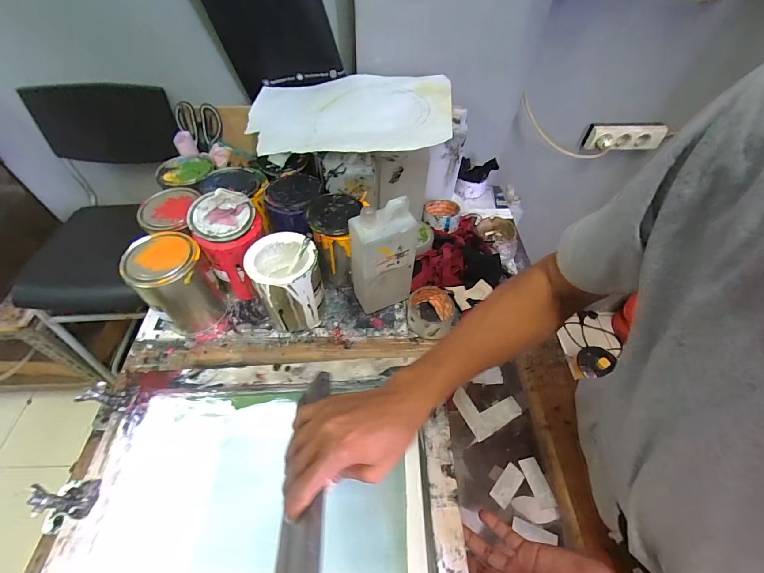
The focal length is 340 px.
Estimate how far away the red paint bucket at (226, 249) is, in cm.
60.7
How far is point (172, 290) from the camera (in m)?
0.524
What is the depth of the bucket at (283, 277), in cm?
58.0
